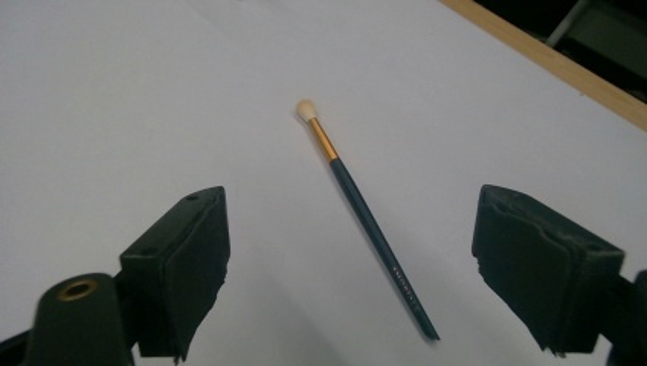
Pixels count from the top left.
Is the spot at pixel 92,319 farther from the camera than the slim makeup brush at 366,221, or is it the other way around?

The slim makeup brush at 366,221 is the more distant one.

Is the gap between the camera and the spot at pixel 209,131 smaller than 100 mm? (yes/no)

No.

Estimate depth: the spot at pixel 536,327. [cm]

Depth: 7 cm.

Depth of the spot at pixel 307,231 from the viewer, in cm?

18 cm.

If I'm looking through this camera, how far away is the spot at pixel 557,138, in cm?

Around 26 cm.

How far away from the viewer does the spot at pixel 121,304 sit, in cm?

I'd say 6 cm.

